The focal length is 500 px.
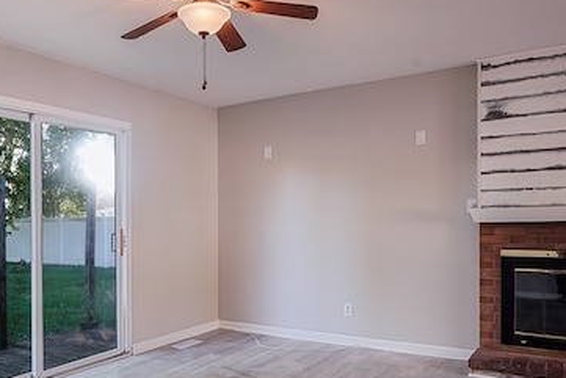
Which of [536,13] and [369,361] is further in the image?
[369,361]

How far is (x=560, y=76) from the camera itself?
169 inches

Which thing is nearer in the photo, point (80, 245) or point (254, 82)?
point (80, 245)

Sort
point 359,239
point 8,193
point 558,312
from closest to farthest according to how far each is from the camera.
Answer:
1. point 8,193
2. point 558,312
3. point 359,239

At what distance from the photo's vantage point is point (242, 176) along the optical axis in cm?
577

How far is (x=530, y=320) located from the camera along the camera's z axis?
4359 millimetres

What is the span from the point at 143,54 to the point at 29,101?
96 centimetres

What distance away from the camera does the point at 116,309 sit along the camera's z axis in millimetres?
4478

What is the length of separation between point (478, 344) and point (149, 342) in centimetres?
303

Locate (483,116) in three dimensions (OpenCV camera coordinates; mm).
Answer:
(1647, -579, 4507)

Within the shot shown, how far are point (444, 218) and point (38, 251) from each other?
11.6ft

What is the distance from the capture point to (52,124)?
3993 mm

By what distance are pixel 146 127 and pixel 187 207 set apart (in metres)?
1.00

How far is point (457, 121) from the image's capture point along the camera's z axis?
4750 millimetres

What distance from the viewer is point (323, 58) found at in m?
4.31

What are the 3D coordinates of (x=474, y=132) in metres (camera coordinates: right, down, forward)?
(1.63, -0.47, 4.67)

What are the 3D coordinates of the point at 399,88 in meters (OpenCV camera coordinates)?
(1.06, -0.92, 5.00)

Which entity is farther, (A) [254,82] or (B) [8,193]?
(A) [254,82]

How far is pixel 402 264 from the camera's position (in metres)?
4.86

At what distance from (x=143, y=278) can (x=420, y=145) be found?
292 cm

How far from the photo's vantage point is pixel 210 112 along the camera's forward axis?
19.3ft

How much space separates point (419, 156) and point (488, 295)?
1.38 m

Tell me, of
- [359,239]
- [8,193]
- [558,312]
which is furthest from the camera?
[359,239]
